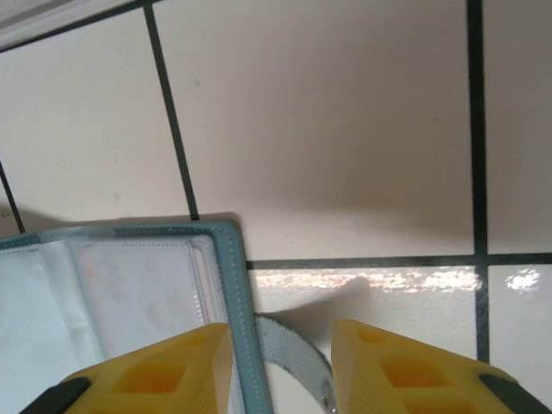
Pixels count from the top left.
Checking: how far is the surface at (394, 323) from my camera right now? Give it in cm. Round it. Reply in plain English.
The camera sees the surface at (394, 323) at a depth of 13 cm.
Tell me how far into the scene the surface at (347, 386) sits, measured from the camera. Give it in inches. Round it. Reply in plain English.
In this image, the depth of the surface at (347, 386) is roughly 3 in.
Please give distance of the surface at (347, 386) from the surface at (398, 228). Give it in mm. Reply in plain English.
The direct distance between the surface at (347, 386) and the surface at (398, 228) works out to 60 mm.
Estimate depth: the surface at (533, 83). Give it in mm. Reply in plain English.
In camera coordinates, the surface at (533, 83) has a depth of 97 mm.
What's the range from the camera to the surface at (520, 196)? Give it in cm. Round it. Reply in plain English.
From the viewpoint of this photo, the surface at (520, 196) is 11 cm away.
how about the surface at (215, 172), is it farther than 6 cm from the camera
yes
